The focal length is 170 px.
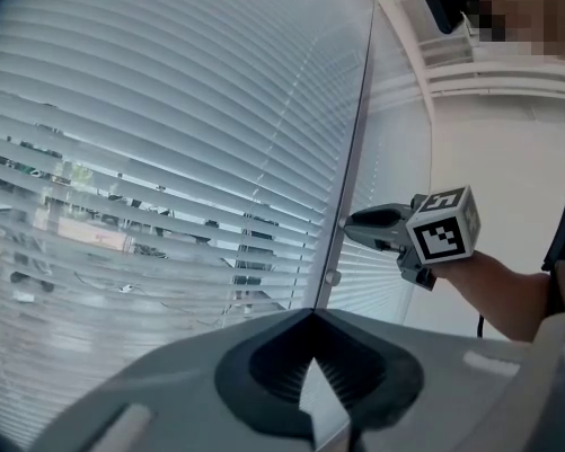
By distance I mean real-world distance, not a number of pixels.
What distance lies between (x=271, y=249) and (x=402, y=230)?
0.646ft

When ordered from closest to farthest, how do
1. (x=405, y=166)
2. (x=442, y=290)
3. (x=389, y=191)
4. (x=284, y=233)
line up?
(x=284, y=233) → (x=389, y=191) → (x=405, y=166) → (x=442, y=290)

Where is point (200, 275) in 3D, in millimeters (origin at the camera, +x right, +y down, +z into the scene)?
(-105, 62, 207)

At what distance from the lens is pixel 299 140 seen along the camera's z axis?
27.1 cm

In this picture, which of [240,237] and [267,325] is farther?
[240,237]

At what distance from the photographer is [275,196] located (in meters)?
0.260

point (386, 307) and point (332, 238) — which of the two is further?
point (386, 307)

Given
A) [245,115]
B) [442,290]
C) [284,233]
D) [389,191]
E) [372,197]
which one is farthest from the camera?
[442,290]

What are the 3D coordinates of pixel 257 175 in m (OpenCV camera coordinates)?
(-0.036, -0.072, 0.239)

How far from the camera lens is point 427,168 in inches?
35.88

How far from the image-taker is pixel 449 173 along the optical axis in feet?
3.263

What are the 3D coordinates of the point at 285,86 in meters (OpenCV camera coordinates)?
(-0.002, -0.235, 0.240)

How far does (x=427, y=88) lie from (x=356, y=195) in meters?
1.793

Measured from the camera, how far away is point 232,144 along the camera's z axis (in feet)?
0.699

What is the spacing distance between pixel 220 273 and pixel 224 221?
69 mm

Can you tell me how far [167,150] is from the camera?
17.1 centimetres

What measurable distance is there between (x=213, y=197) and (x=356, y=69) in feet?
1.658

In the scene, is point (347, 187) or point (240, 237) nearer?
point (240, 237)

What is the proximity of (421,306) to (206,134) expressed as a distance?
1526 millimetres

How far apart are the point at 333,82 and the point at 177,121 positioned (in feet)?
1.076

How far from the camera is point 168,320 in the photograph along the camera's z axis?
0.184 meters

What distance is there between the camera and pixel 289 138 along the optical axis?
259 mm

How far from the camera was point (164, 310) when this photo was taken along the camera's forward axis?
0.181m
